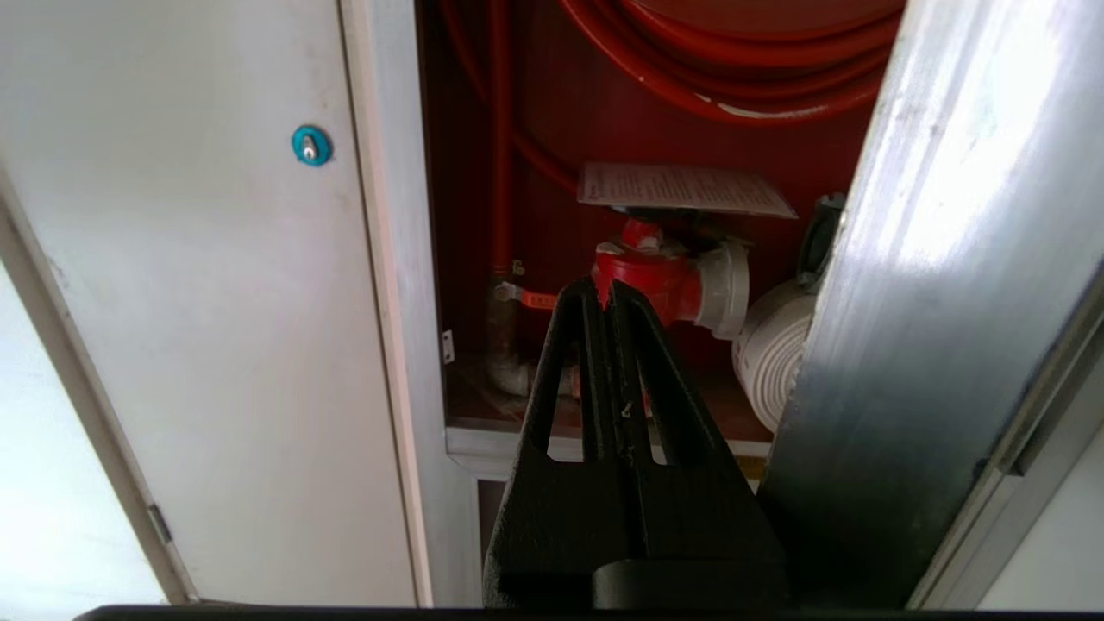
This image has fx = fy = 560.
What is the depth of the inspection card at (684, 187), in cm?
51.6
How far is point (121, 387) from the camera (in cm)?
88.8
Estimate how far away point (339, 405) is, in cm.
87.9
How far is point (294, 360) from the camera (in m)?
0.840
